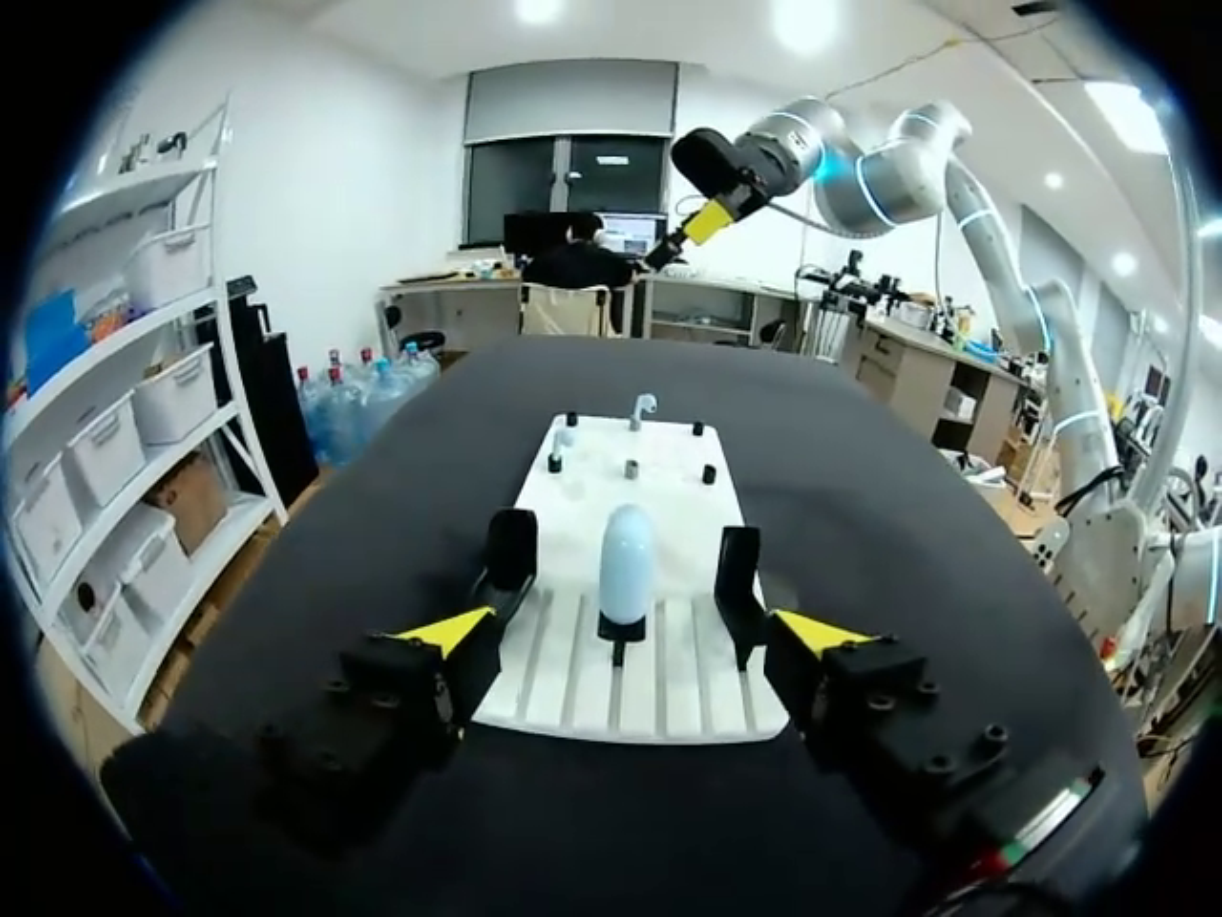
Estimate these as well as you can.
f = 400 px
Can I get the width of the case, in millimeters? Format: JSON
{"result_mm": 23}
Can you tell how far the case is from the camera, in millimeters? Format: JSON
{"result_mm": 168}
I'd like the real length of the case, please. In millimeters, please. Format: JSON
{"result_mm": 54}
